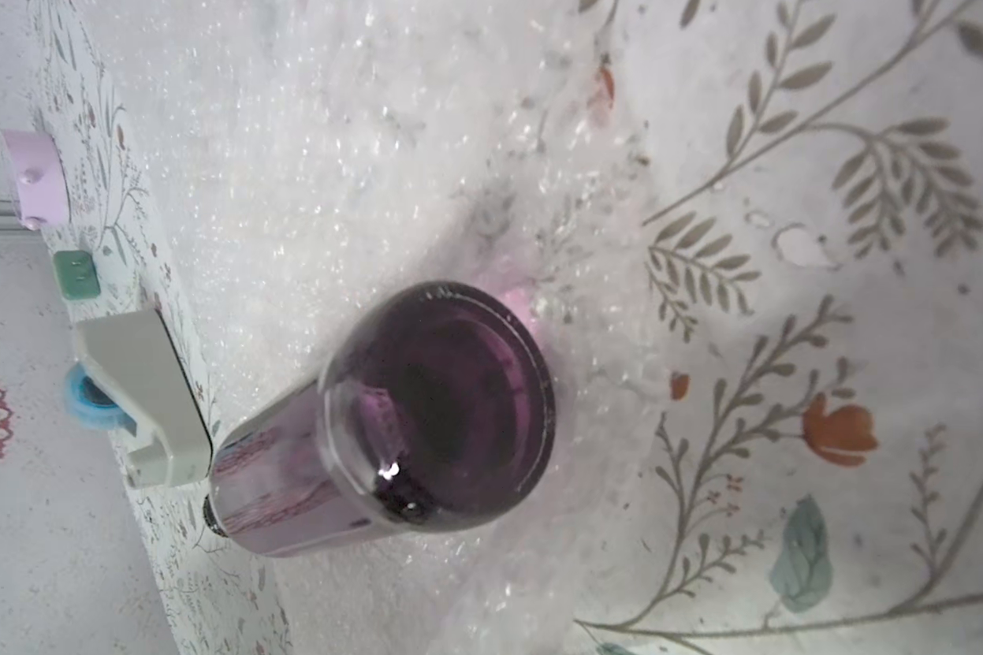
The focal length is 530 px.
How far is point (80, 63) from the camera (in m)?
0.391
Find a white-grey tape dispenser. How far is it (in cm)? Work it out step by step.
Position in the image: (145, 393)
Edges: (110, 315), (180, 485)
Apparent size = √((180 - 110)² + (485 - 315)²) = 184 px
Physical size ≈ 11.9 cm
Distance = focal length × physical size / apparent size = 530 × 11.9 / 184 = 34.3 cm
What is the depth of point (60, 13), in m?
0.398
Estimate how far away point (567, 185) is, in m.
0.125
